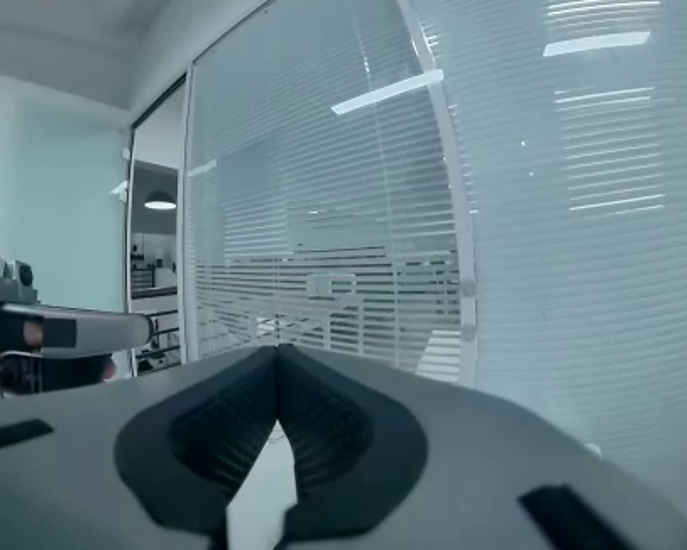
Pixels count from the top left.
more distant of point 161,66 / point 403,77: point 161,66
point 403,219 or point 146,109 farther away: point 146,109
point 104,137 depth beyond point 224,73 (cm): 31.4
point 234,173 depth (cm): 87.0
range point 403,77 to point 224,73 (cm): 85.6
